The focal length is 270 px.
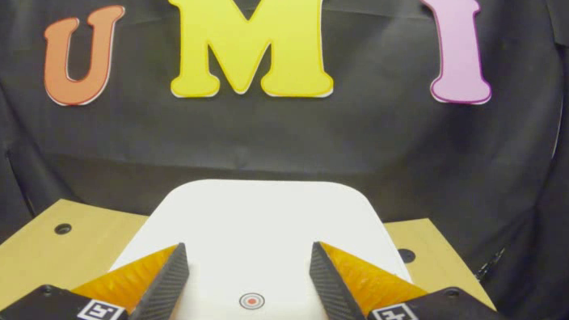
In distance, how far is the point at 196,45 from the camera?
47.7cm

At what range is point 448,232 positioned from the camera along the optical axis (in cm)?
63.8

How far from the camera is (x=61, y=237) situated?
459mm

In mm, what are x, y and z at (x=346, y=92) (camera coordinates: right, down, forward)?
(129, -154, 502)

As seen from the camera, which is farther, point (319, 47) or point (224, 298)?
point (319, 47)

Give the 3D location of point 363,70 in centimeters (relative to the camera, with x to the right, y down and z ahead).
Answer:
(16.6, -20.2, 48.1)

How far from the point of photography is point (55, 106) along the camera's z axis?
19.65 inches

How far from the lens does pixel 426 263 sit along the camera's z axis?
18.99 inches

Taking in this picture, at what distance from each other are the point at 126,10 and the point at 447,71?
0.757 metres

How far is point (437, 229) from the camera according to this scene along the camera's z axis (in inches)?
23.37

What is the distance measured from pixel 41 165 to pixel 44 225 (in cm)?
25.4

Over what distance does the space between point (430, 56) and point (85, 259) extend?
36.18 inches

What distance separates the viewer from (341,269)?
0.126 m

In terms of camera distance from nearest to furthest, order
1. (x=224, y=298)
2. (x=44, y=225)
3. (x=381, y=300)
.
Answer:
(x=381, y=300) → (x=224, y=298) → (x=44, y=225)

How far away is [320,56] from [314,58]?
0.046 ft

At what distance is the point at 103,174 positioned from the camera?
0.573 metres

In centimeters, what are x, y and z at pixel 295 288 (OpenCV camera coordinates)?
(1.0, 9.6, 15.2)

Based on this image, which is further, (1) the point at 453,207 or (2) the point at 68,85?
(1) the point at 453,207

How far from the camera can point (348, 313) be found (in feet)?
0.282

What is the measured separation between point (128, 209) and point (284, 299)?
66.4 cm

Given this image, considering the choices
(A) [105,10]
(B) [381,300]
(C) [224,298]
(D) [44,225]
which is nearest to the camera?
(B) [381,300]

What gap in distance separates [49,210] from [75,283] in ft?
1.279

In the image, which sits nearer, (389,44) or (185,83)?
(389,44)
